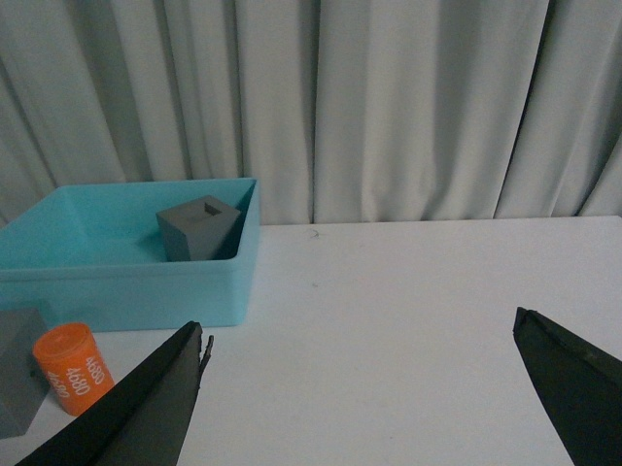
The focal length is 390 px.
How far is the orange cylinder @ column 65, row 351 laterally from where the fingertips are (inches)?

left by 9.2 inches

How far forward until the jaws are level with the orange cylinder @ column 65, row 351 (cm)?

about 17.5 centimetres

